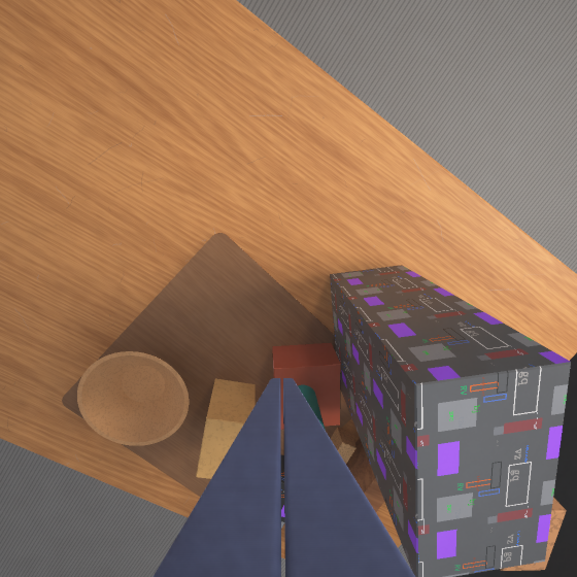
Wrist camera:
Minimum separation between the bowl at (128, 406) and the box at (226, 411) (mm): 21 mm
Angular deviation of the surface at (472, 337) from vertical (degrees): 0 deg
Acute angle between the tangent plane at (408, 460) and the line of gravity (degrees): 0 deg
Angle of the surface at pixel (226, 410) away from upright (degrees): 0 deg
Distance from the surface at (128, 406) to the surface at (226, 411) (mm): 123 mm
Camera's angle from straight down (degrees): 17 deg
